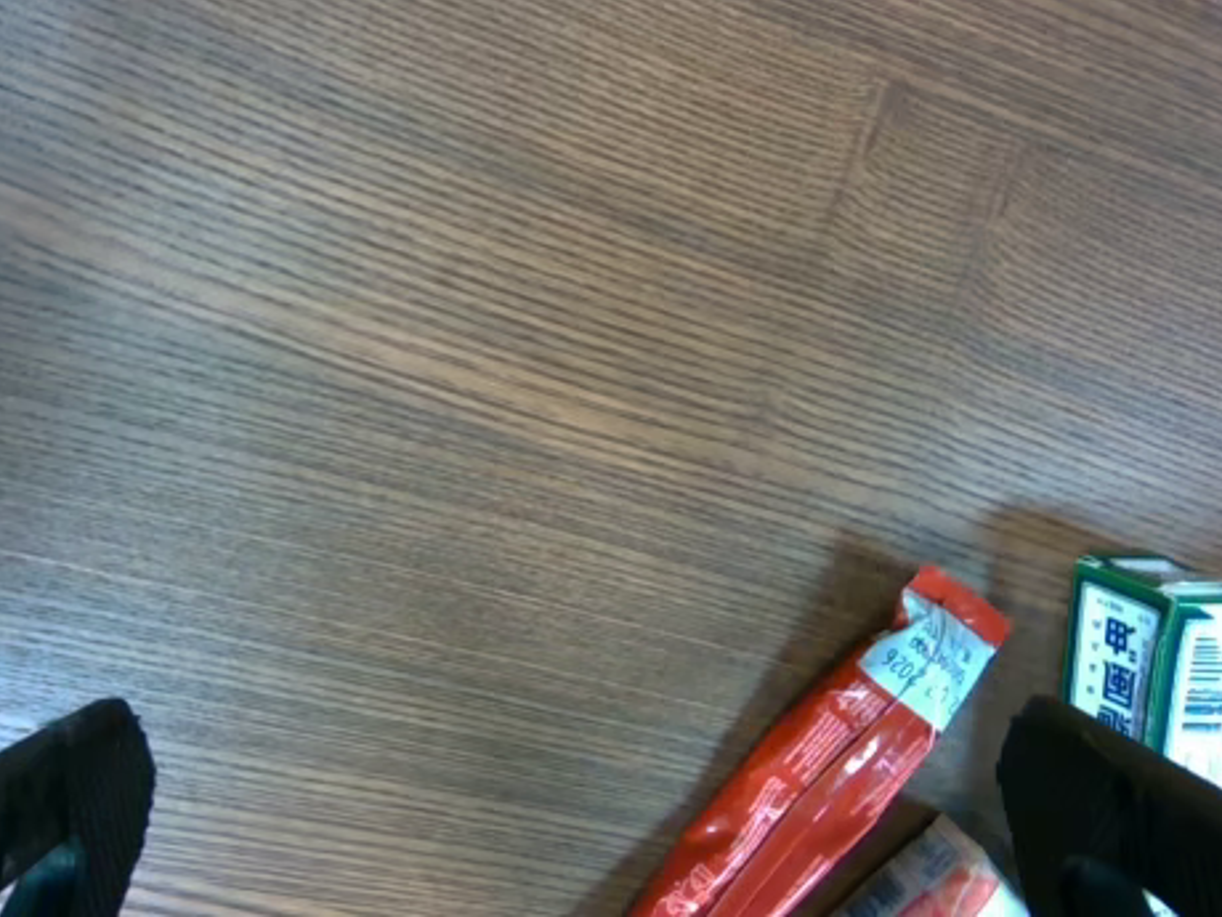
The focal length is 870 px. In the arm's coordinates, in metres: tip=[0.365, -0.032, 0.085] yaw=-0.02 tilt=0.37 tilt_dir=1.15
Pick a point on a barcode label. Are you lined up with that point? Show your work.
Barcode label: at (1220, 639)
Going straight down, the gripper lands at: (514, 539)
Gap right in the image ~ 0.151 m
Gap up in the image ~ -0.020 m
Image right, in the arm's axes = (cos(yaw), sin(yaw)) = (cos(-0.02), sin(-0.02)) = (1.000, -0.020)
Image up, in the arm's axes = (-sin(yaw), cos(yaw)) = (0.020, 1.000)
Move = gap right * image right + gap up * image up = 0.151 * (1.000, -0.020) + (-0.020) * (0.020, 1.000) = (0.151, -0.023) m
Goal = tip + move = (0.365, -0.032) + (0.151, -0.023) = (0.516, -0.055) m
Distance to move = sqrt(0.151**2 + (-0.023)**2) = 0.153 m
Lined up (within 0.02 m)? 0.153 >= 0.02, so no
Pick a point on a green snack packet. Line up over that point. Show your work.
Green snack packet: at (1167, 623)
Going straight down, the gripper lands at: (514, 539)
Gap right in the image ~ 0.140 m
Gap up in the image ~ -0.016 m
Image right, in the arm's axes = (cos(yaw), sin(yaw)) = (cos(-0.02), sin(-0.02)) = (1.000, -0.020)
Image up, in the arm's axes = (-sin(yaw), cos(yaw)) = (0.020, 1.000)
Move = gap right * image right + gap up * image up = 0.140 * (1.000, -0.020) + (-0.016) * (0.020, 1.000) = (0.140, -0.019) m
Goal = tip + move = (0.365, -0.032) + (0.140, -0.019) = (0.505, -0.051) m
Distance to move = sqrt(0.140**2 + (-0.019)**2) = 0.141 m
Lined up before the move (within 0.02 m)? 0.141 >= 0.02, so no
